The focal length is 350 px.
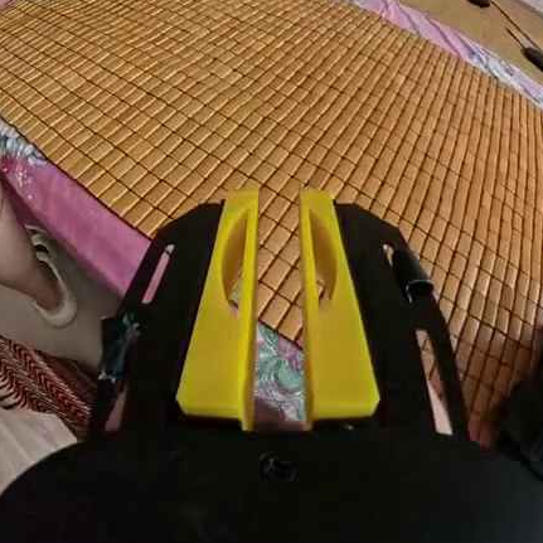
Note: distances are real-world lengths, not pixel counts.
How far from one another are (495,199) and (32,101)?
934 millimetres

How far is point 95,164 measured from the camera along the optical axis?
1.683ft

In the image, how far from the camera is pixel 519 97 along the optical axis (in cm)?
76.4

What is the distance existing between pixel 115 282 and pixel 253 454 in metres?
0.49

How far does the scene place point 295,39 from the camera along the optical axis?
0.72m

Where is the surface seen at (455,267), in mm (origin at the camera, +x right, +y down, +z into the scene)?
(288, 4, 516)

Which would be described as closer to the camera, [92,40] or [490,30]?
[92,40]

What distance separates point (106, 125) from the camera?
54.5 cm

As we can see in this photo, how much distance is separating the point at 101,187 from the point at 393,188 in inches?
18.83

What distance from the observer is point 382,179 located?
569mm

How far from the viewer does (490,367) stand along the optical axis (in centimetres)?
45.9

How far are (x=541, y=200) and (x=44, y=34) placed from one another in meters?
1.22

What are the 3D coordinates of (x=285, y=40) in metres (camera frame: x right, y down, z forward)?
(0.033, -0.534, 0.707)

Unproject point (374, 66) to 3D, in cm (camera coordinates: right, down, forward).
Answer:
(25.0, -47.4, 71.4)

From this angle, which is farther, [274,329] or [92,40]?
[92,40]

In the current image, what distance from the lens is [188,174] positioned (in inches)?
20.78

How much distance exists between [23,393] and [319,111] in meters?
0.70

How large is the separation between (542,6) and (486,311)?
1.95 m

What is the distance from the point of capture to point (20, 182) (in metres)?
0.52

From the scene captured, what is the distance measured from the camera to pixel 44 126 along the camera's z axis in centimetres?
52.9

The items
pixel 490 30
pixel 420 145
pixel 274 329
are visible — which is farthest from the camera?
pixel 490 30

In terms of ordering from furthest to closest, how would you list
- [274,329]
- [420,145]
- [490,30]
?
[490,30]
[420,145]
[274,329]

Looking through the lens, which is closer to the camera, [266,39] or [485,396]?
[485,396]
